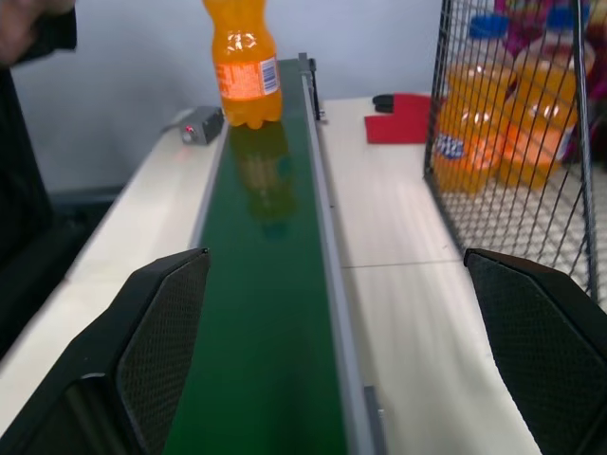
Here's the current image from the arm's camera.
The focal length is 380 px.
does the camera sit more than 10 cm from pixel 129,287 No
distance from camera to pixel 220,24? Roughly 35.1 cm from the viewpoint.
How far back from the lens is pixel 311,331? I'd say 18.0 cm.
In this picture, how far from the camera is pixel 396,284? Roughly 29.9 cm.
